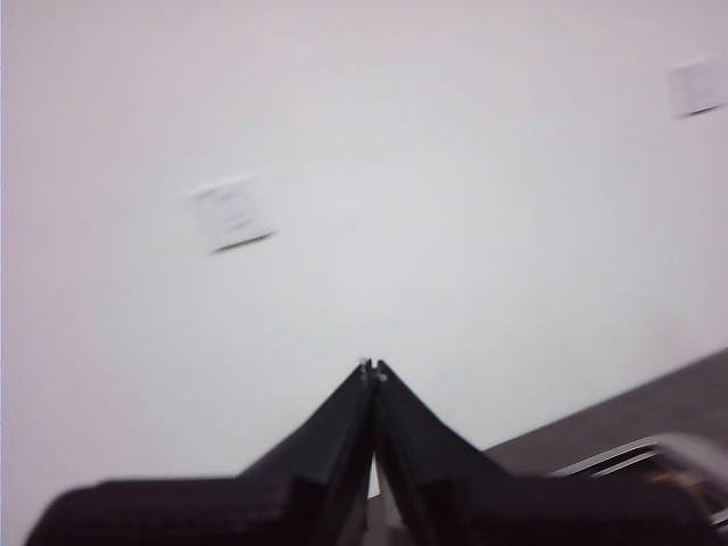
The z-distance from the camera to the spot at x=648, y=264 is 0.910 m.
The camera sees the spot at x=5, y=93 at a depth of 0.691 m.
distance from the spot at x=49, y=291 to the spot at x=640, y=221 is roughly 0.940 m
Between the spot at x=648, y=183 and the spot at x=42, y=288, the one that lies farther from the camera is the spot at x=648, y=183.
The camera depth at the spot at x=529, y=206 is 0.857 m.
The vector from the spot at x=42, y=288 to the spot at x=529, y=206 has a length of 0.744 m.
Of the spot at x=49, y=291 and the spot at x=640, y=221, the more remote from the camera is the spot at x=640, y=221.
